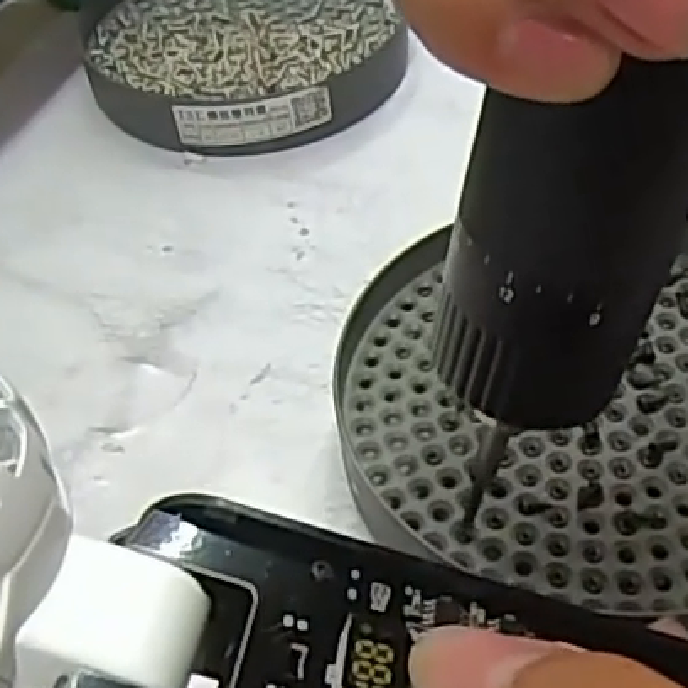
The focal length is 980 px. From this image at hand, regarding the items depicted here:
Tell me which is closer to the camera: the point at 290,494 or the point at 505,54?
the point at 505,54

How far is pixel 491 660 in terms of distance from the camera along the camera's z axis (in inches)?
5.12

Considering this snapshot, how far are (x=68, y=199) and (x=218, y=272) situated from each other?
0.196 ft

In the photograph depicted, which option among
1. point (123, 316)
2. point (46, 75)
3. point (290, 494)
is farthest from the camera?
point (46, 75)

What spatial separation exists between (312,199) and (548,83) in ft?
0.587

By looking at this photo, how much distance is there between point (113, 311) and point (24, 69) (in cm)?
13.6

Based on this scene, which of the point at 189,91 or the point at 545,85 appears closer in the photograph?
the point at 545,85

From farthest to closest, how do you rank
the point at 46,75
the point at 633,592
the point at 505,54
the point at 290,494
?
the point at 46,75, the point at 290,494, the point at 633,592, the point at 505,54

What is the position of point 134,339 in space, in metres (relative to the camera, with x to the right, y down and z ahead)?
(-0.055, -0.002, 0.258)

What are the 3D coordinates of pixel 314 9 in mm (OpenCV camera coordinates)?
(-11, -121, 346)

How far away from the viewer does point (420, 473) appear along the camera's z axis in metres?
0.215

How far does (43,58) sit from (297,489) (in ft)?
0.699

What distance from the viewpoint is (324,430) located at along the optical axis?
237 mm

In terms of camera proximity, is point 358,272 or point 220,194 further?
point 220,194

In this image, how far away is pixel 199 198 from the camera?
0.976 feet

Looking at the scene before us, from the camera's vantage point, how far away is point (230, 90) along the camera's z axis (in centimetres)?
31.1

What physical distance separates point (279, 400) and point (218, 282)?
46 millimetres

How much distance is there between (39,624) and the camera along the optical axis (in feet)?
0.432

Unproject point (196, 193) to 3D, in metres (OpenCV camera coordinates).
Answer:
(-0.045, -0.047, 0.300)

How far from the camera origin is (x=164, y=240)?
11.19 inches

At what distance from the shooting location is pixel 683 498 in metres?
0.207

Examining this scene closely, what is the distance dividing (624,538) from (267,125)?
0.168 meters

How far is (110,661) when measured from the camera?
132 mm
